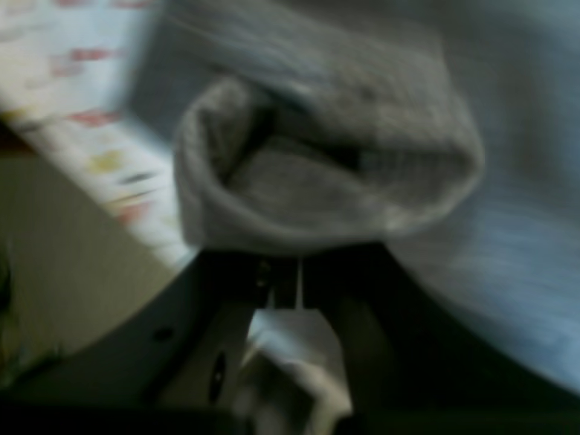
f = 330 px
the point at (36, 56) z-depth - 186 millimetres.
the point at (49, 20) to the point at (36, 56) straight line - 22 millimetres.
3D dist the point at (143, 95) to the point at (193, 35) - 51 millimetres.
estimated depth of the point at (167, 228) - 181 millimetres.
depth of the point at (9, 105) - 195 millimetres.
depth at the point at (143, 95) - 169 millimetres.
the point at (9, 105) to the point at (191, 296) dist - 211 millimetres.
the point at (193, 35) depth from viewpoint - 134 millimetres.
